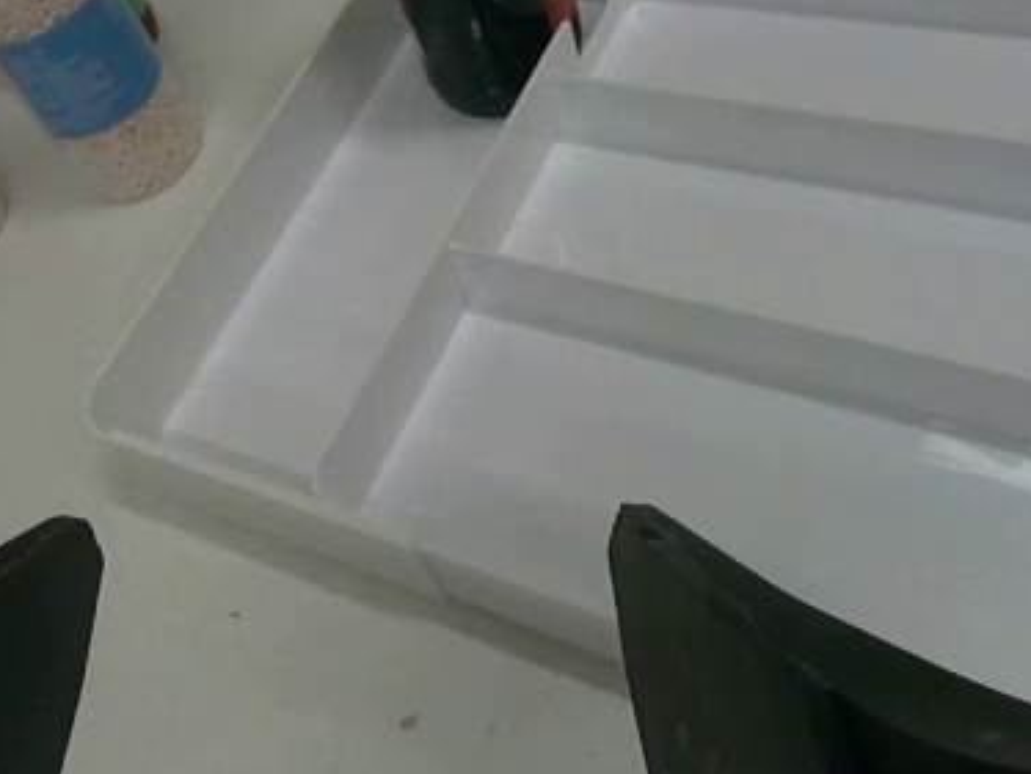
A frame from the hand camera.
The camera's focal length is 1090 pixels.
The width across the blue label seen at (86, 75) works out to 0.053 metres.
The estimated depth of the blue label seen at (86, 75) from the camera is 0.419 metres.
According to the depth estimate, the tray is 0.346 metres from the camera.
